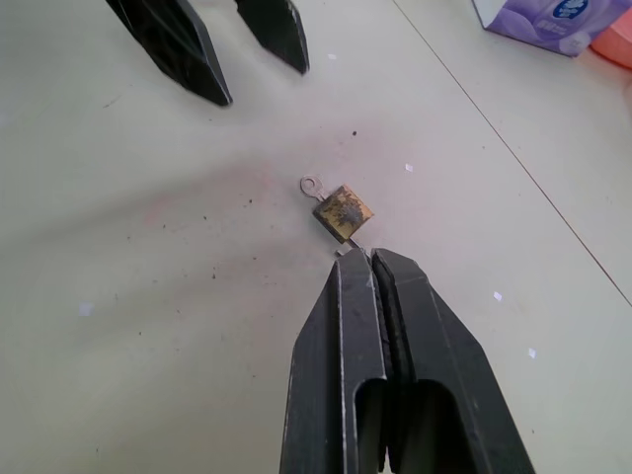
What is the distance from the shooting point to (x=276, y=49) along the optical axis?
0.227m

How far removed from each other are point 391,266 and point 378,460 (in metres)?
0.036

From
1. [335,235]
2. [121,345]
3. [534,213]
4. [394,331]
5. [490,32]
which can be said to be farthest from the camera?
[490,32]

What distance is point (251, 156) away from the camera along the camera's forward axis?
207mm

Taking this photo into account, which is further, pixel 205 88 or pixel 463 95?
pixel 463 95

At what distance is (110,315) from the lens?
0.149 m

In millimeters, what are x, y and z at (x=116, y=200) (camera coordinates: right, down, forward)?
(-85, -15, 170)

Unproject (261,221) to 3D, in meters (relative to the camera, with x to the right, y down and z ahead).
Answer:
(-0.025, -0.007, 0.193)

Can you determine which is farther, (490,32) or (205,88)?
(490,32)

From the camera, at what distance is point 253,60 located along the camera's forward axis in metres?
0.231

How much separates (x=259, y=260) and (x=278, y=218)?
0.026 m

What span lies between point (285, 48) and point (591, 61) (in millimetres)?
362

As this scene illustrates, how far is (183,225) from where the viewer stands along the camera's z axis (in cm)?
17.7

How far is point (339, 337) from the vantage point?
0.064m

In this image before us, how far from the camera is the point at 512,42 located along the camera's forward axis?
0.359 m

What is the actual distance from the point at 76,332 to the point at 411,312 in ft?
0.427

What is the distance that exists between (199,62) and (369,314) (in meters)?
0.125

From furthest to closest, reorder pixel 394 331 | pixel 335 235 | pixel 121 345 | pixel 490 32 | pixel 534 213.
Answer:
pixel 490 32
pixel 534 213
pixel 335 235
pixel 121 345
pixel 394 331

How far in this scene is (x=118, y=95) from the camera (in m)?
0.191

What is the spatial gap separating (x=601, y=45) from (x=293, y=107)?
366 mm

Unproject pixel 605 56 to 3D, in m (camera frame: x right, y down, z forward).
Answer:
(0.307, -0.187, 0.403)

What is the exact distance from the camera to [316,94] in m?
0.241

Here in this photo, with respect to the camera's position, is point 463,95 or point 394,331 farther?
point 463,95
